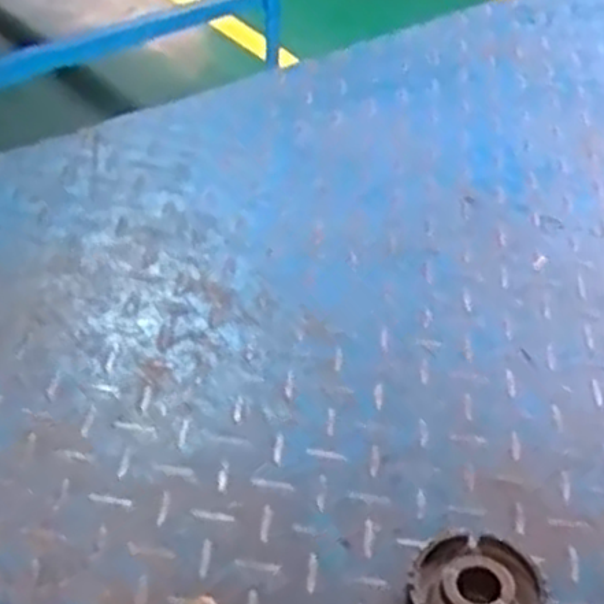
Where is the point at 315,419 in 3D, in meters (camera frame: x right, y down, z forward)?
(0.008, 0.071, 0.599)

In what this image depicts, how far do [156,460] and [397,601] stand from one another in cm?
15.9

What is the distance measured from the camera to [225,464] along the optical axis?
0.566m

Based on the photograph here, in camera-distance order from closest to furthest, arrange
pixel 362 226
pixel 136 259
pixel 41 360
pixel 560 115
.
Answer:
1. pixel 41 360
2. pixel 136 259
3. pixel 362 226
4. pixel 560 115

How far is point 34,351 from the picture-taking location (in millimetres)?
660

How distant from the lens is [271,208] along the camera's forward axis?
0.817m

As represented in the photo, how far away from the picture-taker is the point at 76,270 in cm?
73.0

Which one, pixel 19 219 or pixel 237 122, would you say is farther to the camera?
pixel 237 122

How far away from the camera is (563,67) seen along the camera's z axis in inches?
39.82

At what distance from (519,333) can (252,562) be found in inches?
10.85

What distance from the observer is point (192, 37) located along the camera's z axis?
2505mm

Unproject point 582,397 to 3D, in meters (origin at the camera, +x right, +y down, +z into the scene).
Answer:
(0.183, 0.062, 0.637)

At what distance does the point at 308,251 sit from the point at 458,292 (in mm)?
129

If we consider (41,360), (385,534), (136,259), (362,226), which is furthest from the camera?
(362,226)

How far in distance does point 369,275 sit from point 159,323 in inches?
6.38

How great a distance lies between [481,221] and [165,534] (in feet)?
1.282

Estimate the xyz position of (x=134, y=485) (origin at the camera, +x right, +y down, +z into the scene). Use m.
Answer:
(-0.092, 0.101, 0.552)

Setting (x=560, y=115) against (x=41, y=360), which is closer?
(x=41, y=360)

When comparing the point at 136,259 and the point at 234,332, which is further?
the point at 136,259

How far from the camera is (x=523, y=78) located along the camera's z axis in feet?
3.245

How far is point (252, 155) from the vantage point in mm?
846

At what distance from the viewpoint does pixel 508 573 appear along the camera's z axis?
48.8 cm

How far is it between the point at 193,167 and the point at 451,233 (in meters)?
0.222
